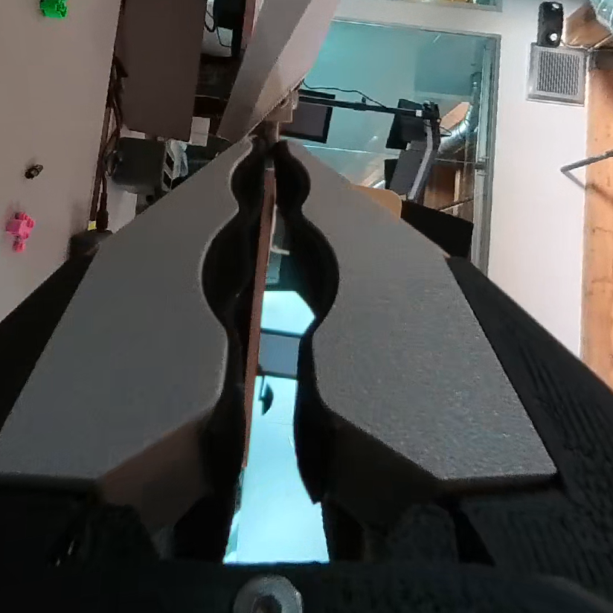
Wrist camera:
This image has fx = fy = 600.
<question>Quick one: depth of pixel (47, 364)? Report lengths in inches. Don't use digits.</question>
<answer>three inches</answer>
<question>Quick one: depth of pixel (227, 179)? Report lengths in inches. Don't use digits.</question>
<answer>four inches</answer>
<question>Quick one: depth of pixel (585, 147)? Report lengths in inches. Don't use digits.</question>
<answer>one hundred sixty-two inches</answer>
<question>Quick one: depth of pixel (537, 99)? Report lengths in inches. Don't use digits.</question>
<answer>one hundred sixty inches</answer>
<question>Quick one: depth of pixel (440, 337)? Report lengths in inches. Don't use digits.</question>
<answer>three inches</answer>
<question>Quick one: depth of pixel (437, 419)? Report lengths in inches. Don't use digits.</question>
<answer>three inches</answer>
